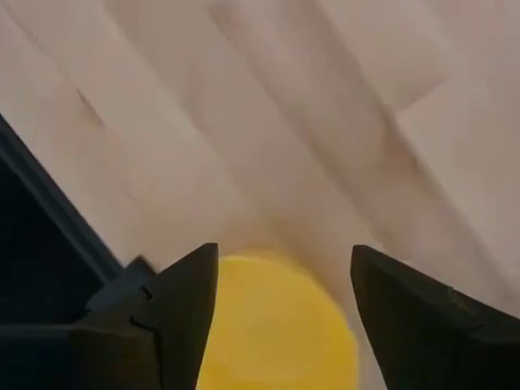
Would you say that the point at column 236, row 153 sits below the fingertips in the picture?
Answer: No.
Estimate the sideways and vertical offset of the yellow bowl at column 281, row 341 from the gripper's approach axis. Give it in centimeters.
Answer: Move the gripper 0.5 cm right and 12.3 cm down.
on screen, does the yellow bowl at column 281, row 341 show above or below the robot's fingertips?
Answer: The yellow bowl at column 281, row 341 appears below the robot's fingertips in the 2D image.
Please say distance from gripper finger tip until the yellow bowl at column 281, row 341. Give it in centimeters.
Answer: 15.5 cm, roughly.
